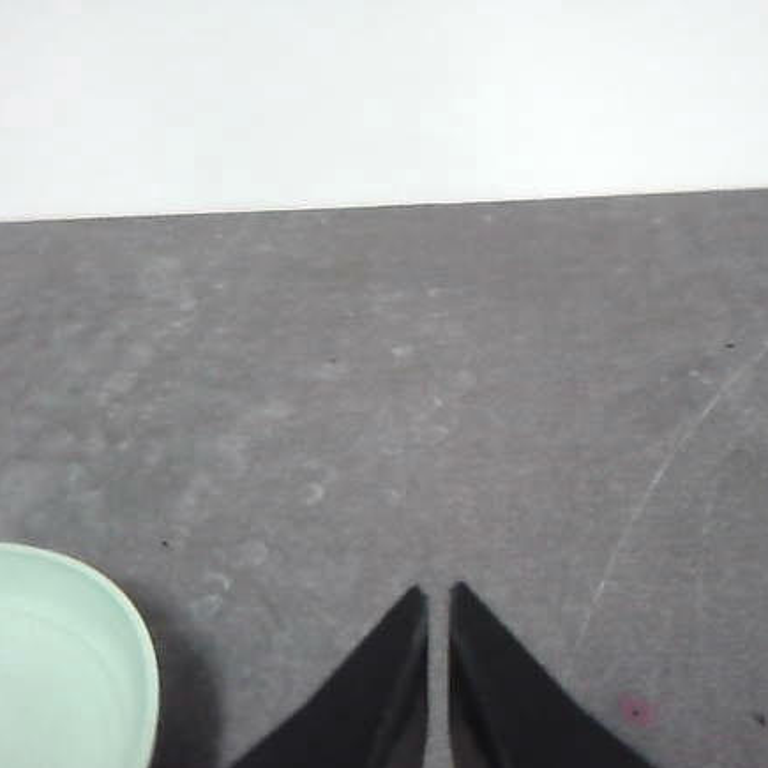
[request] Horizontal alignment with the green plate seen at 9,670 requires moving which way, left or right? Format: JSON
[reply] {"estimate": "left"}
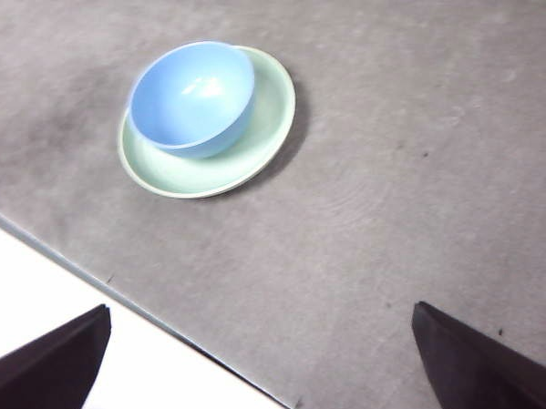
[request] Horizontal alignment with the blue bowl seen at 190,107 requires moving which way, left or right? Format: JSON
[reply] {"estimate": "left"}
